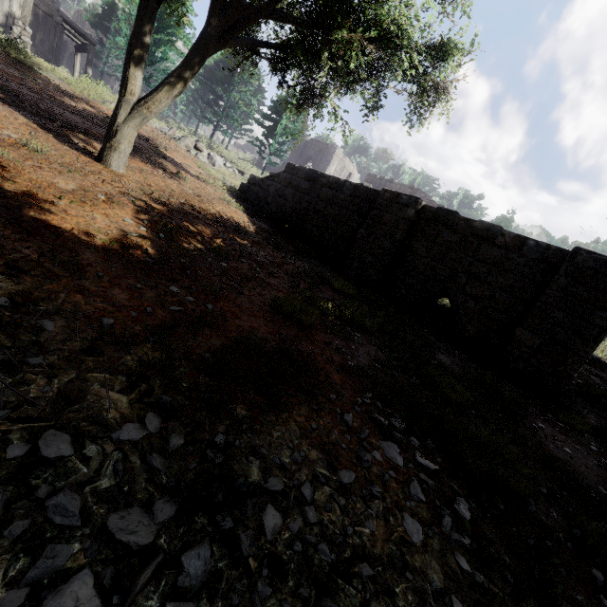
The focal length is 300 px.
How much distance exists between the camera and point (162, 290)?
372cm

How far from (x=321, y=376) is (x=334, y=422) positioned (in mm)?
750

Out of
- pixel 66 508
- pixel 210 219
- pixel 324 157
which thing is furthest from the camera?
pixel 324 157

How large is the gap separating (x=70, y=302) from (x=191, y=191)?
639 centimetres

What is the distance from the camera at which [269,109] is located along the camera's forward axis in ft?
81.0

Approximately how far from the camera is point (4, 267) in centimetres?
266

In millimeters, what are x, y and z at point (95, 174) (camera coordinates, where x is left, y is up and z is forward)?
(3791, 2340, 5527)

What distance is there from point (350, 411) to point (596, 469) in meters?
4.15

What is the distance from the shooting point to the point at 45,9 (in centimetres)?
2094

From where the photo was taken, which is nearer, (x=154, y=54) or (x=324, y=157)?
(x=154, y=54)

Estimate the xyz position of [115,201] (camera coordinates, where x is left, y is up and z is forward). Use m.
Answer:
(3.19, 1.73, 5.14)

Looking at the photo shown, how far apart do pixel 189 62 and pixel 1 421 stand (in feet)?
24.0

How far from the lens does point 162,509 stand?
1690 mm

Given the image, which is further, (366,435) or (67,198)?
(67,198)

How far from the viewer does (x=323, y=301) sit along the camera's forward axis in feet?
21.1

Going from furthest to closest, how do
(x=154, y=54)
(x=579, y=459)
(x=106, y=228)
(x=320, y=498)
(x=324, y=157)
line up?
(x=324, y=157), (x=154, y=54), (x=579, y=459), (x=106, y=228), (x=320, y=498)

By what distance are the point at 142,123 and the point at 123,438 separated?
22.8ft

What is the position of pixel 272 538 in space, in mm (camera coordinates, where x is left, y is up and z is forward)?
(187, -1421, 1837)

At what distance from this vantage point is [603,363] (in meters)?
10.3

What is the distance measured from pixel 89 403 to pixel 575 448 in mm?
6646

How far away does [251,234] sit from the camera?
8430mm

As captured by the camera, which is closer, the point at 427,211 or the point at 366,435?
the point at 366,435

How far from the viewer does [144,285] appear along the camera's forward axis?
11.8 ft
